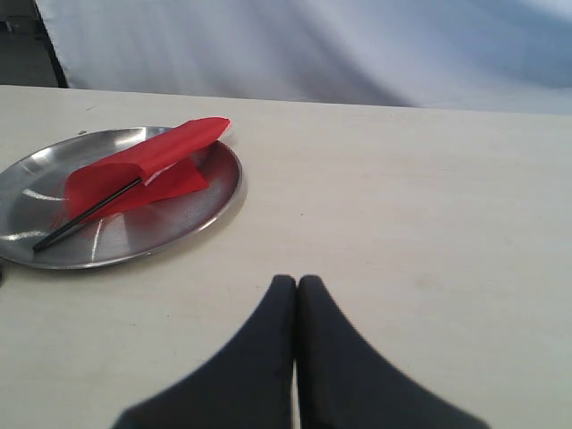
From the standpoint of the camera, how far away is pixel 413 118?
649 mm

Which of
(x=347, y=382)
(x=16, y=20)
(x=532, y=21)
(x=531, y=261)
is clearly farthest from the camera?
(x=16, y=20)

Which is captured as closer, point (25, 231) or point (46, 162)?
point (25, 231)

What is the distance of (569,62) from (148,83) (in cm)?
107.5

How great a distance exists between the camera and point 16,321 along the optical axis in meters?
0.343

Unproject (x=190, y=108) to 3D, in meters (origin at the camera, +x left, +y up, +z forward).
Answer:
(0.148, 0.139, 0.692)

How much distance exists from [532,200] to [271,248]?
0.931ft

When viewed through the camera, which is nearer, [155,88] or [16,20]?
[155,88]

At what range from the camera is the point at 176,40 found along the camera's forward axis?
45.53 inches

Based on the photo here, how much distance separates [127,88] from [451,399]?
1.190 meters

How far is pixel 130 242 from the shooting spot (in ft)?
1.357

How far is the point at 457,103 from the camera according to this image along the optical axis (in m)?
1.158

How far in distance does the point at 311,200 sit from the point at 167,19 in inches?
33.94

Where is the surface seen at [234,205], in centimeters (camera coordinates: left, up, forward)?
(5.4, -0.9, 46.8)

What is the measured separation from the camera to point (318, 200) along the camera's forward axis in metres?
0.475

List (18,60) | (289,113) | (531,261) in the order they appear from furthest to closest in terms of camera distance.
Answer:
(18,60) → (289,113) → (531,261)

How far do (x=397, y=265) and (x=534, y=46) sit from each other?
932 millimetres

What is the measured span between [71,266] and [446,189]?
1.252ft

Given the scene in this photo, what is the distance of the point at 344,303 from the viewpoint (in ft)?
1.161

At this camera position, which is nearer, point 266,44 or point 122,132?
point 122,132

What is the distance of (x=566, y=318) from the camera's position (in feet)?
1.113

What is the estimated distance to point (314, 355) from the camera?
0.255 feet

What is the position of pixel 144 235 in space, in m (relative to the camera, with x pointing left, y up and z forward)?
(0.135, -0.037, 0.422)
